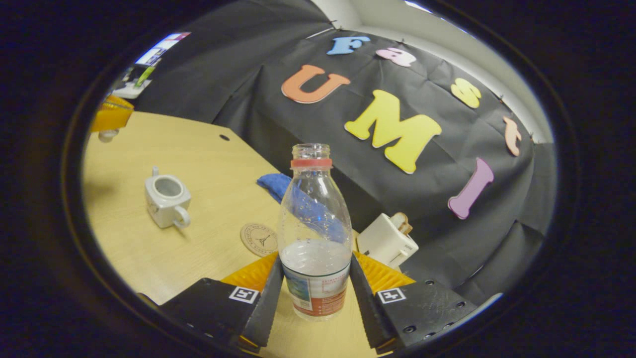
Q1. how far away is pixel (334, 102) from the camera in this shot
A1. The distance between the lens and pixel (334, 102) is 70.7 centimeters.

Q2. how far away is pixel (338, 125) from the camera in this shot
A2. The distance between the lens and pixel (338, 125) is 68.7 centimeters.

Q3. how far away is pixel (276, 189) from the camera in this shot
A3. The distance between the lens and pixel (276, 189) is 47.0 centimeters.

Q4. how far away is pixel (308, 110) from the camera in this shot
A4. The distance between the lens and pixel (308, 110) is 74.0 centimeters.

